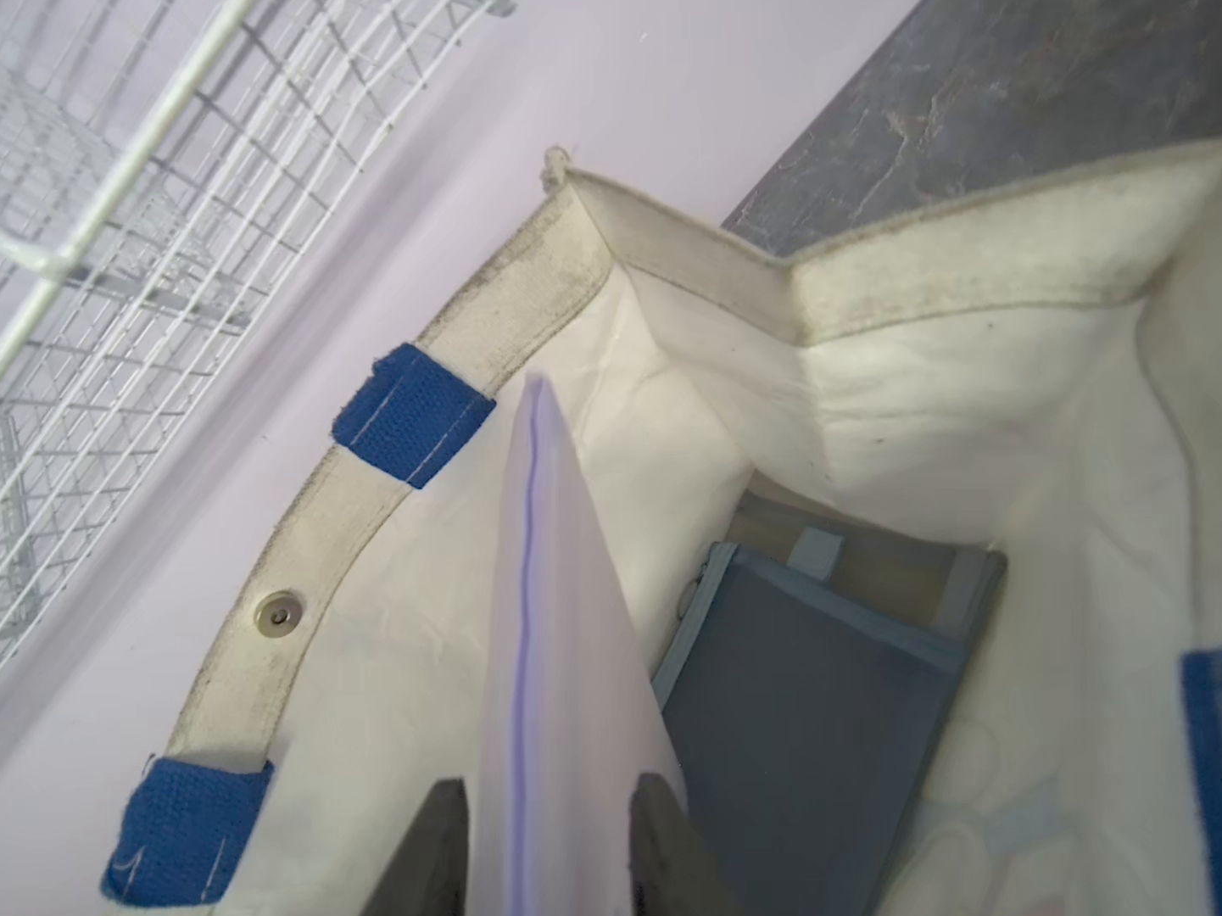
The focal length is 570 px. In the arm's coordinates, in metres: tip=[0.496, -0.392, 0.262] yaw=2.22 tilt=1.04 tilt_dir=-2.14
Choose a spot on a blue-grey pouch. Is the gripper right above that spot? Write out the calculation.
Blue-grey pouch: at (816, 690)
Spot straight below the gripper: (532, 807)
Error right in the image ≈ 0.028 m
Error up in the image ≈ 0.042 m
Image right, in the arm's axes = (cos(yaw), sin(yaw)) = (cos(2.22), sin(2.22)) = (-0.605, 0.797)
Image up, in the arm's axes = (-sin(yaw), cos(yaw)) = (-0.797, -0.605)
Move = error right × image right + error up × image up = 0.028 × (-0.605, 0.797) + 0.042 × (-0.797, -0.605) = (-0.050, -0.003) m
Goal = tip + move = (0.496, -0.392) + (-0.050, -0.003) = (0.446, -0.395) m
Length of the move = √((-0.050)² + (-0.003)²) = 0.050 m
Lined up (within 0.02 m)? 0.050 ≥ 0.02, so no
